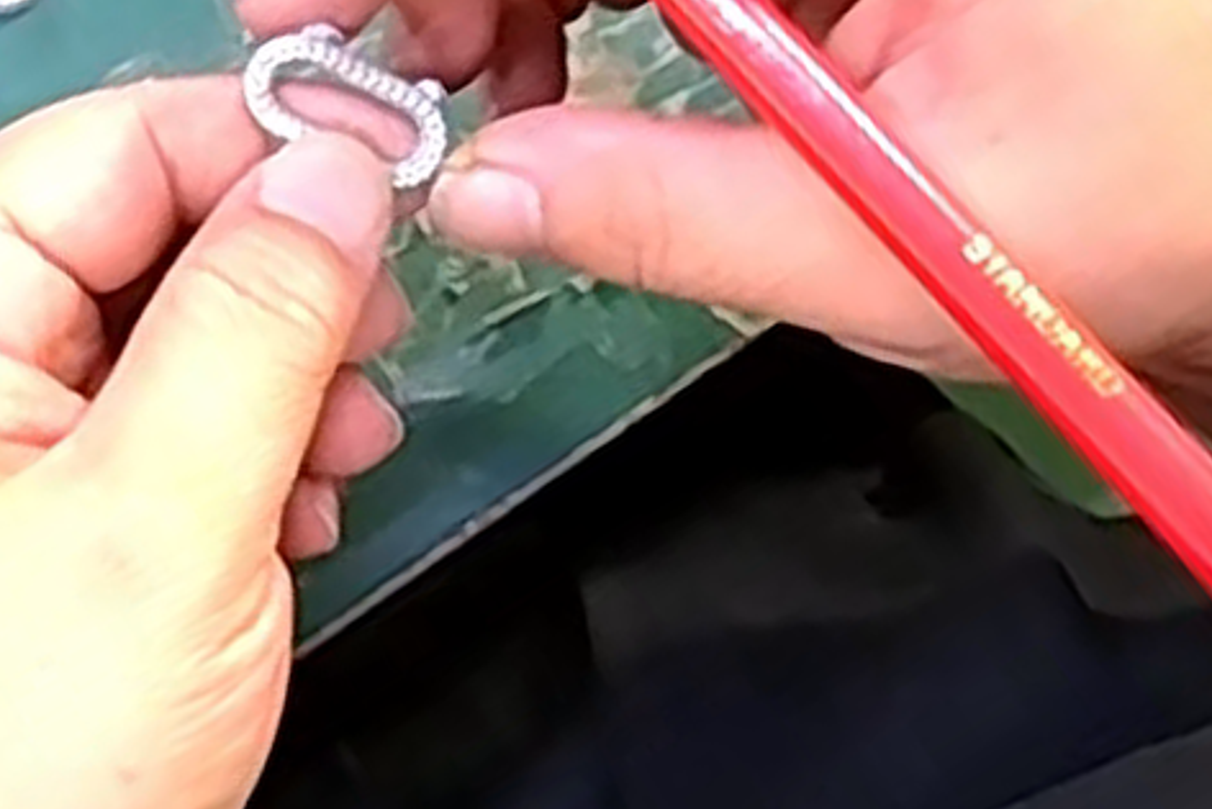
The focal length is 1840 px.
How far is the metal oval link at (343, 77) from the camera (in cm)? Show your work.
Edges: (248, 56), (448, 156)
Actual size ≈ 2.6 cm
Apparent size = √((448 - 248)² + (156 - 56)²) = 224 px
Depth = focal length · actual size / apparent size = 1840 · 2.6 / 224 = 21.4 cm
